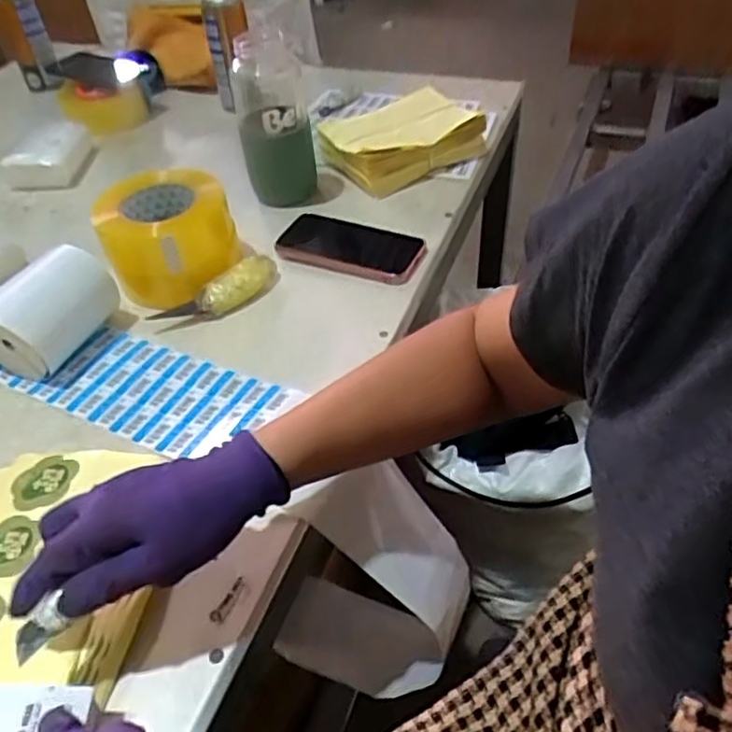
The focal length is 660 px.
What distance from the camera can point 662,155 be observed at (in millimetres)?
287

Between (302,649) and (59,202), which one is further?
(59,202)

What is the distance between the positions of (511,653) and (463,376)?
0.623 feet

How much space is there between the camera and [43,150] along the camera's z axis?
34.06 inches

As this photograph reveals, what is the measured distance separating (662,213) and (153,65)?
961 millimetres

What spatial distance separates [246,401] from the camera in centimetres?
58.9

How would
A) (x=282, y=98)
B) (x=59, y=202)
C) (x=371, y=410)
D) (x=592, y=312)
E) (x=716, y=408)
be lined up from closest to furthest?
(x=716, y=408) → (x=592, y=312) → (x=371, y=410) → (x=282, y=98) → (x=59, y=202)

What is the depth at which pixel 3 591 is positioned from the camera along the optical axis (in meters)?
0.453

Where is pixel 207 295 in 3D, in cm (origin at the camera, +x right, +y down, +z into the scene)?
(-16.2, -7.2, 67.1)

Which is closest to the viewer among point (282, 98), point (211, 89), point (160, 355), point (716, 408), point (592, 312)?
point (716, 408)

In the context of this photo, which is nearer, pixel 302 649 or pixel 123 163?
pixel 302 649

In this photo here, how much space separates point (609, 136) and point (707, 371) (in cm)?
153.7

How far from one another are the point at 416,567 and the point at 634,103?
1.697 metres

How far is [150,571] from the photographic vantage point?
38.0 cm

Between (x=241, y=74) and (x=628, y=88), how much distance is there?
56.52 inches

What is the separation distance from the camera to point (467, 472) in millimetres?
727

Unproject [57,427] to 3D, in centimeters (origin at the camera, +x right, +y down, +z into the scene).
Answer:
(-27.2, 5.4, 57.8)

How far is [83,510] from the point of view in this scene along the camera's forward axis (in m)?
0.400

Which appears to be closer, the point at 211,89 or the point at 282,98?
the point at 282,98

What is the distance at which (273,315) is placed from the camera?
681 millimetres

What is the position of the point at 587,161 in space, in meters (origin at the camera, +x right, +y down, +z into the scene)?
(0.566, -0.521, 1.674)

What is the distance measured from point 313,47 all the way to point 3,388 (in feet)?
3.149

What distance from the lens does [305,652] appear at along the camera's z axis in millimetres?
640
